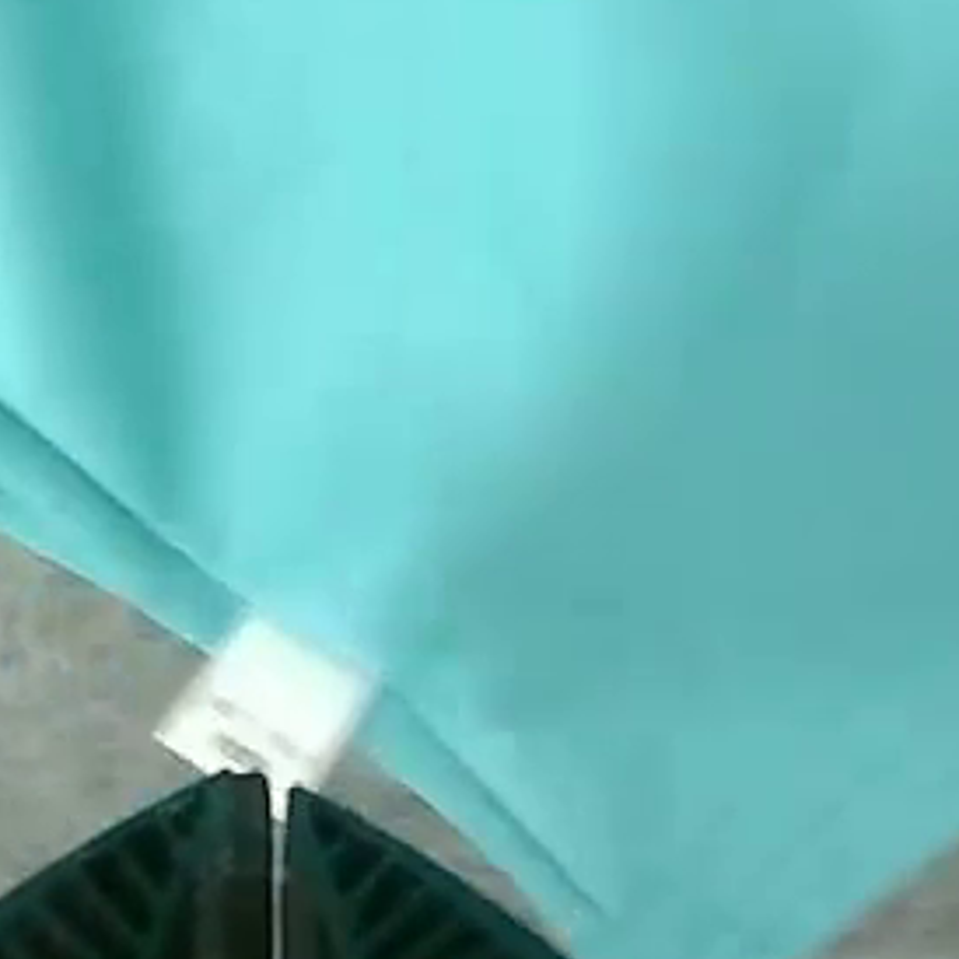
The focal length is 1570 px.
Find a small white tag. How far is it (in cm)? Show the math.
Position in the image: (271, 705)
Edges: (202, 675), (337, 755)
Apparent span = √((337 - 202)² + (755 - 675)²) = 157 px
Actual span ≈ 1.6 cm
Depth = focal length · actual span / apparent span = 1570 · 1.6 / 157 = 16.0 cm
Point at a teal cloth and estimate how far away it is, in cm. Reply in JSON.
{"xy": [761, 274], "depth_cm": 13.7}
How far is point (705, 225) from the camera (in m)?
0.14
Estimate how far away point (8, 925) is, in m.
0.11
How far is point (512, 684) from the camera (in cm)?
16.3
